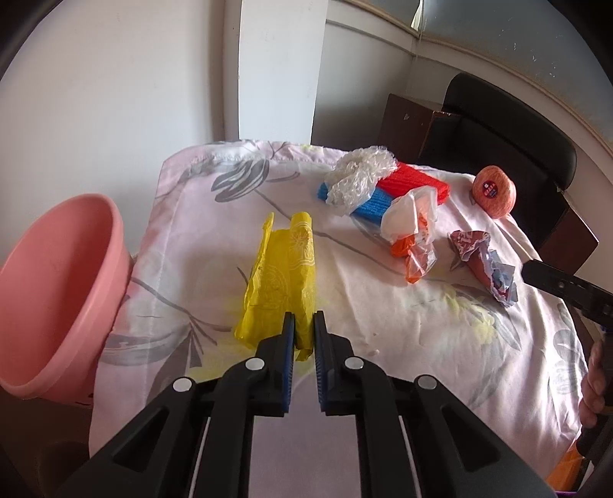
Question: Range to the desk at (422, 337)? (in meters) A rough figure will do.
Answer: roughly 0.15 meters

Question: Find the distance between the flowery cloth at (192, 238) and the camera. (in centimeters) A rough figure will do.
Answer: roughly 19 centimeters

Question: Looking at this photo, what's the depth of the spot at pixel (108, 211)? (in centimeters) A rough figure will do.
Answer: roughly 16 centimeters

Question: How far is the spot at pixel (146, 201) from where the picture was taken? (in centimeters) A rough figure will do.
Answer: roughly 59 centimeters

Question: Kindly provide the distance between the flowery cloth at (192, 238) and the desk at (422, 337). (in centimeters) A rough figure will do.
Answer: roughly 20 centimeters

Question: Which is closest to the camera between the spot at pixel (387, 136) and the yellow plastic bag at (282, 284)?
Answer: the yellow plastic bag at (282, 284)

